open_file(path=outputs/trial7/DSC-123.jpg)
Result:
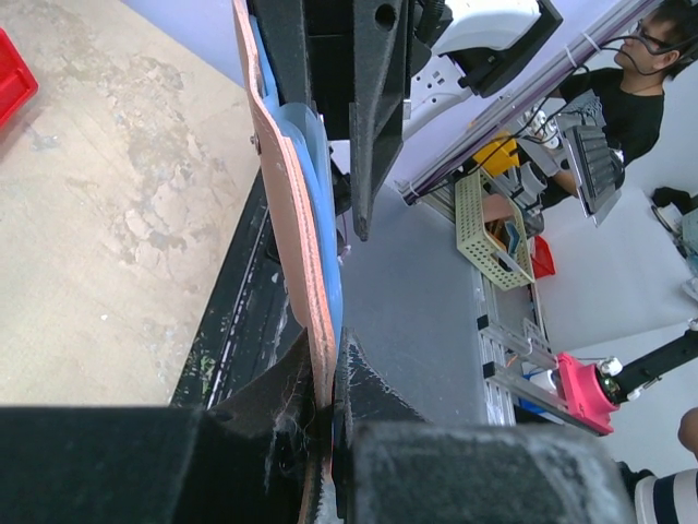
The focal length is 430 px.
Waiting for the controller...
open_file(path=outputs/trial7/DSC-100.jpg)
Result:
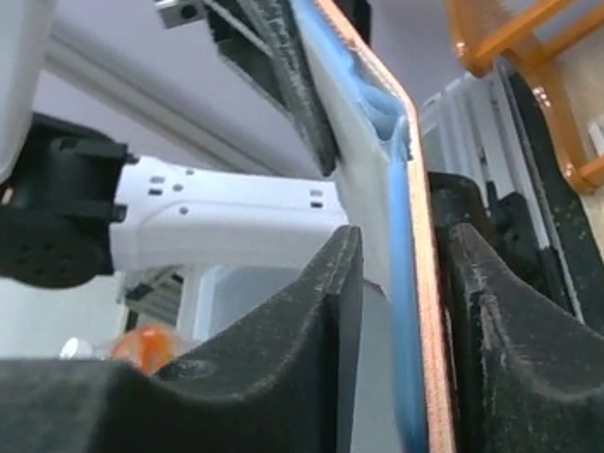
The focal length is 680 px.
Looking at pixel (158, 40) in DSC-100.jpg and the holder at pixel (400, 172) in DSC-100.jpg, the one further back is pixel (158, 40) in DSC-100.jpg.
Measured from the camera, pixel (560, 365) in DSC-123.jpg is 101.7 cm away.
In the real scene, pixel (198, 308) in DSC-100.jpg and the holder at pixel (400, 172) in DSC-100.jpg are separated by 86.3 cm, point to point.
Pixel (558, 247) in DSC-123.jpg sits 350.9 cm from the camera.
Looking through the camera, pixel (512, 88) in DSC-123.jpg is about 79.9 cm away.
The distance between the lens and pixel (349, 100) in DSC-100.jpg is 14.6 cm.
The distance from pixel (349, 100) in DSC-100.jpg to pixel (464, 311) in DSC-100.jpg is 5.8 cm.
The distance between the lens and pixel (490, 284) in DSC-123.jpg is 105.5 cm.
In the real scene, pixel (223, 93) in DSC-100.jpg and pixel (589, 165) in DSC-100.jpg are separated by 41.1 cm, point to point.
